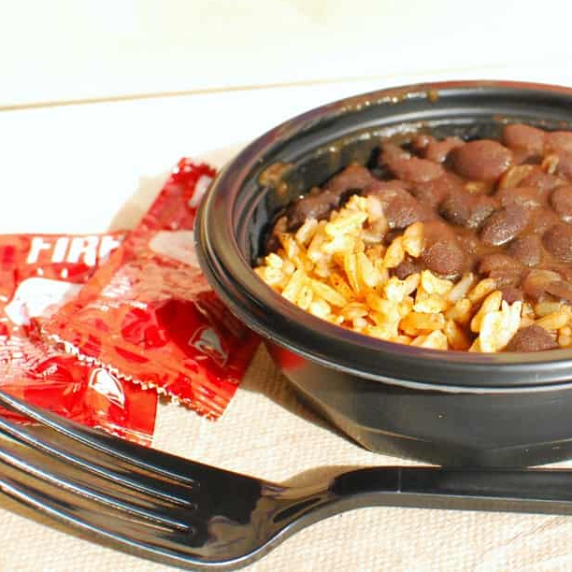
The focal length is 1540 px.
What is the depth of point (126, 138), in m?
0.378
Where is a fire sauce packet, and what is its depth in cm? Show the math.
Location: (160, 307)
Endpoints: (169, 394), (176, 166)
Span in the image = √((176 − 169)² + (394 − 166)²) = 228 px
Physical span ≈ 4.7 cm
Depth = focal length × physical span / span in the image = 1540 × 4.7 / 228 = 31.7 cm
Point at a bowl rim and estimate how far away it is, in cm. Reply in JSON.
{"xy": [464, 364], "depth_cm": 25.5}
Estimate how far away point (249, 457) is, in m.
0.293
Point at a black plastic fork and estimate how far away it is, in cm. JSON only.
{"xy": [271, 515], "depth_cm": 27.0}
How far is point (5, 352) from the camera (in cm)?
31.8
